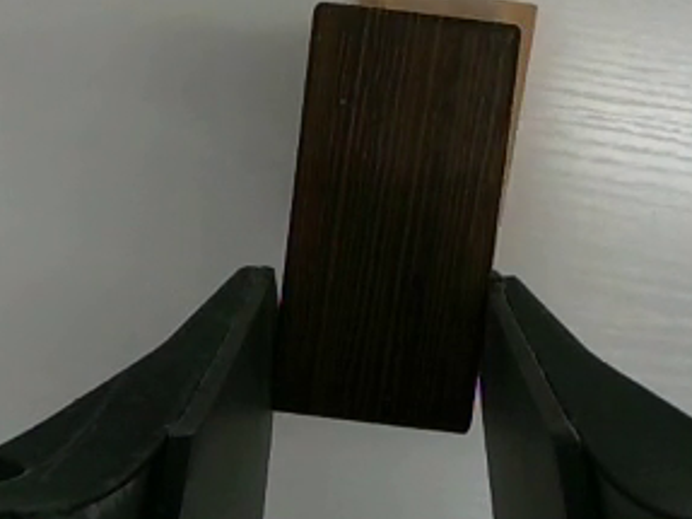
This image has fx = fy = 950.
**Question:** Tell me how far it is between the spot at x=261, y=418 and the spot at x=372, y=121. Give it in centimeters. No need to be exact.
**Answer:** approx 4 centimeters

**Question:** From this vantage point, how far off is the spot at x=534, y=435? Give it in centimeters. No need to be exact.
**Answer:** 9 centimeters or so.

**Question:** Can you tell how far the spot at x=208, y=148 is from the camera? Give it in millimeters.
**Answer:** I'd say 288 millimeters.

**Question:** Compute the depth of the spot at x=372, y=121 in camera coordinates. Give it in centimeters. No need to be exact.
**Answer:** That's 13 centimeters.

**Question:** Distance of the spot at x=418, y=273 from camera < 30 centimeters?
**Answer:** Yes

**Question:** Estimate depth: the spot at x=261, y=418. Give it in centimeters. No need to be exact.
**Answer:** 13 centimeters, roughly.

